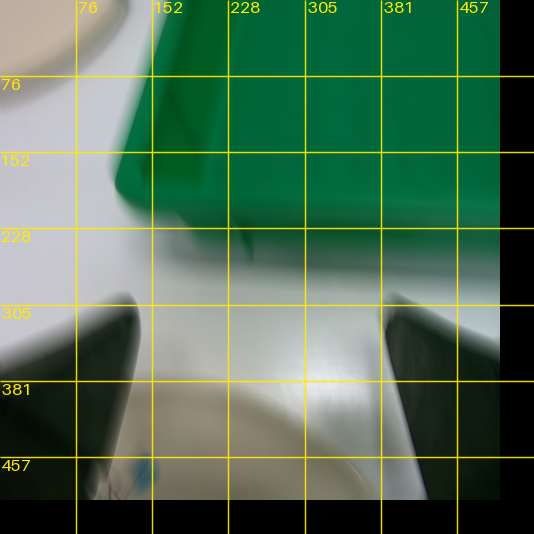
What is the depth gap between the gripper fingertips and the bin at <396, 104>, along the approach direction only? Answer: 130 millimetres
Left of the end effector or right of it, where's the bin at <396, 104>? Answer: right
